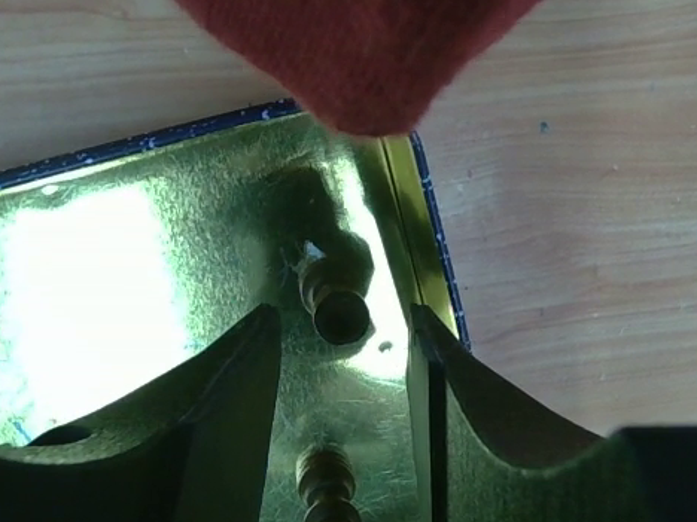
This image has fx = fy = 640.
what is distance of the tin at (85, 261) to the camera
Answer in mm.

Estimated at 176 millimetres.

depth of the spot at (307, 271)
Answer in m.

Maybe 0.182 metres.

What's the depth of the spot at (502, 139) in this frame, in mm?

Around 184 millimetres.

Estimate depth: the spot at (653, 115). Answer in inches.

The spot at (653, 115) sits about 7.4 inches away.

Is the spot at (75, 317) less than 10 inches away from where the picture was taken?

Yes.

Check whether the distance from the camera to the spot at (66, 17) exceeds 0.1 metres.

Yes.

